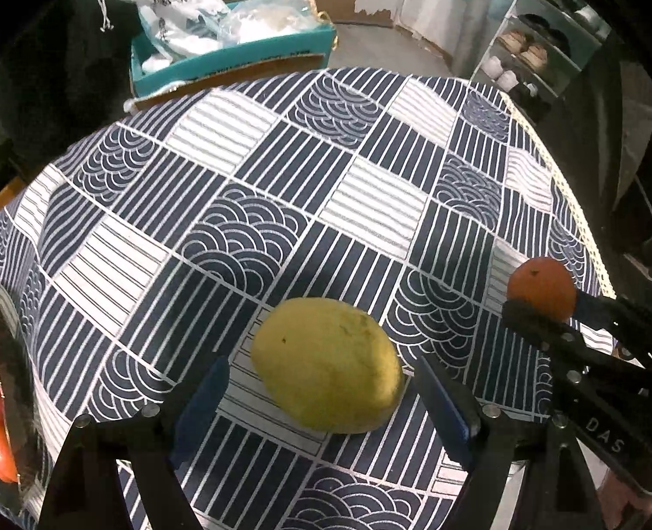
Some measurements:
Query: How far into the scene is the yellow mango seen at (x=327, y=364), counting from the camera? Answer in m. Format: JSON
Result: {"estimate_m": 0.102}
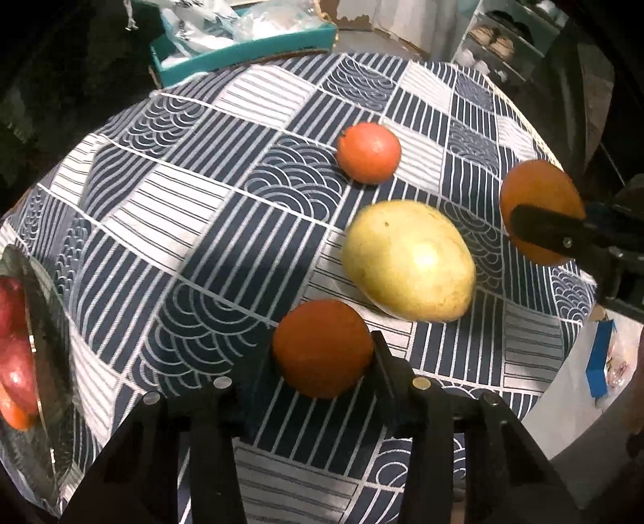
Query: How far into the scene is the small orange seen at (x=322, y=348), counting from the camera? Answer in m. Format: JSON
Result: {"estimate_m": 0.089}
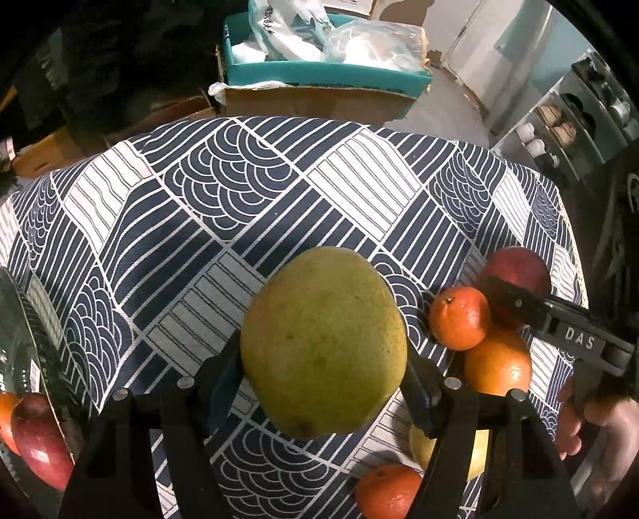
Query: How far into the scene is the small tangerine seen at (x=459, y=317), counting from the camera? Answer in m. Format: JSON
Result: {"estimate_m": 0.135}
